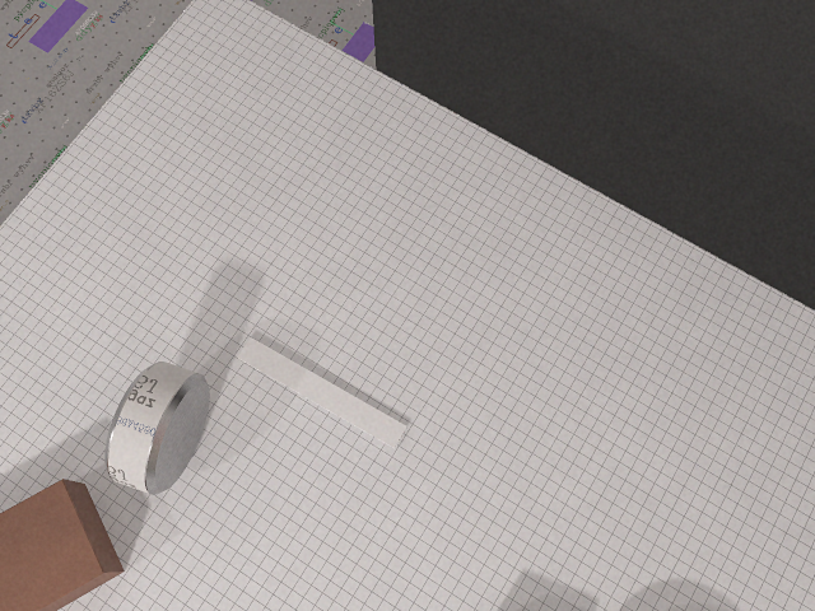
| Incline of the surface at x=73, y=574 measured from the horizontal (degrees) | 0 |
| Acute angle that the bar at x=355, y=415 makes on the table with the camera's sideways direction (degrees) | 30 |
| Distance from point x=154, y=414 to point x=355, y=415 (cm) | 14.5 |
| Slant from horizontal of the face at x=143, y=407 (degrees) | 8 |
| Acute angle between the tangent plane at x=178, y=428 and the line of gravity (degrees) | 0 |
